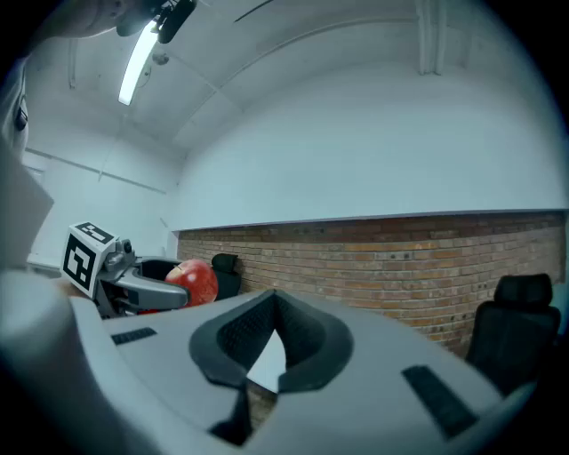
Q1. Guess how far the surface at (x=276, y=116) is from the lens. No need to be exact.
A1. 113cm

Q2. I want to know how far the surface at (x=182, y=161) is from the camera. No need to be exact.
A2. 219cm

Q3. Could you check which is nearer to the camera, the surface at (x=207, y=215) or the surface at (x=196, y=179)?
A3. the surface at (x=207, y=215)

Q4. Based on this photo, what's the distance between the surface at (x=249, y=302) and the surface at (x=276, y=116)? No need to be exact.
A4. 155cm

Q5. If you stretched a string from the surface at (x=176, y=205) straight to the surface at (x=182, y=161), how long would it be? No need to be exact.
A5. 100cm

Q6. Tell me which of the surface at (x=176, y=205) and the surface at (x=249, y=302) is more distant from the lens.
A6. the surface at (x=176, y=205)

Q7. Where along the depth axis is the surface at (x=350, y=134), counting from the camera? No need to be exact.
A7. 76cm

